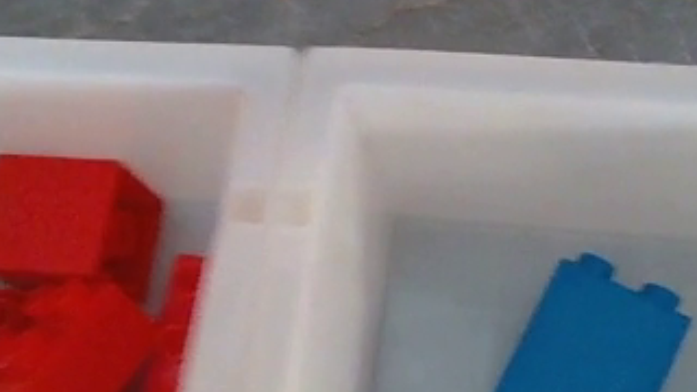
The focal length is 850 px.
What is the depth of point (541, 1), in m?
0.259
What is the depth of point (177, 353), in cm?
21.2
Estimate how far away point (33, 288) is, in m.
0.225
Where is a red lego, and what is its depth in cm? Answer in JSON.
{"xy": [57, 216], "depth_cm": 21.9}
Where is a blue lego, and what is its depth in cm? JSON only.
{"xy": [587, 373], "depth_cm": 18.7}
